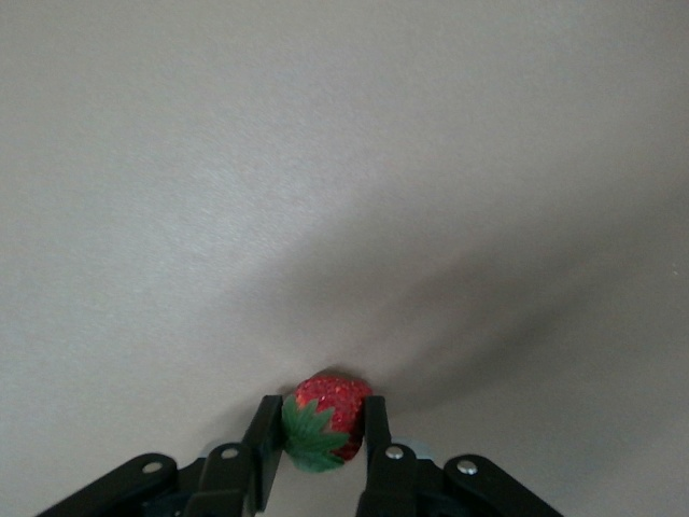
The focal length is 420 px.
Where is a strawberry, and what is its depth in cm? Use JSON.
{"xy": [324, 409], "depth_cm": 14.7}
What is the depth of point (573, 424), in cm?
16.8
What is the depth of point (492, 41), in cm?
16.1
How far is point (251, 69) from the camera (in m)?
0.162
